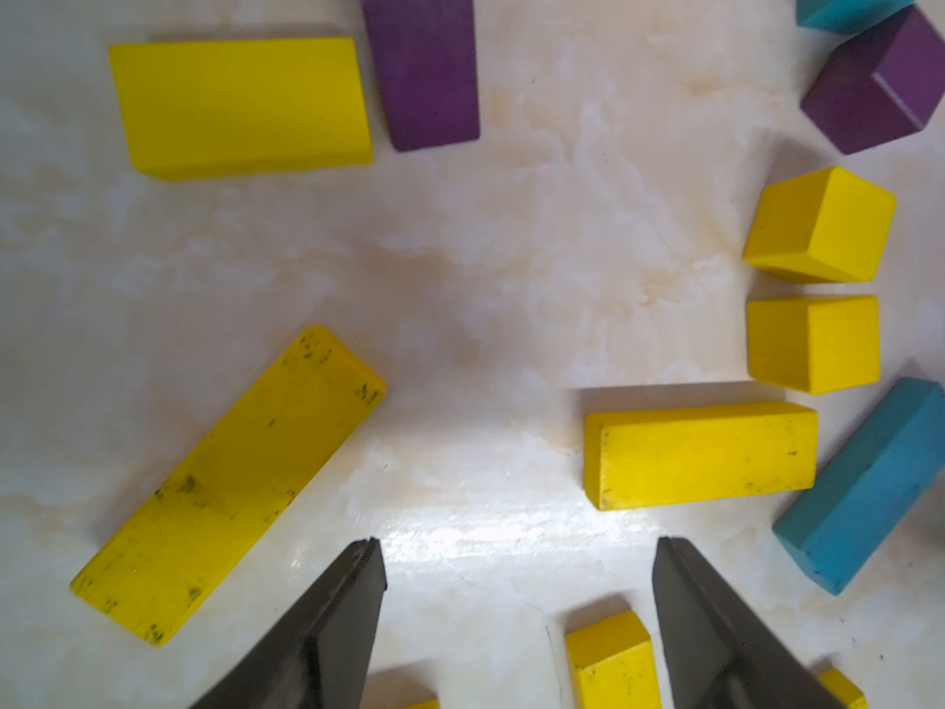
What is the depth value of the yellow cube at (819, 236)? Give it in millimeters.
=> 141mm
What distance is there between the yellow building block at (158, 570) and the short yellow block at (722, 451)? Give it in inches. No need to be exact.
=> 7in
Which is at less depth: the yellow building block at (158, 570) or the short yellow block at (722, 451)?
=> The yellow building block
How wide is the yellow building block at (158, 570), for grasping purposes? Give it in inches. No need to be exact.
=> 1in
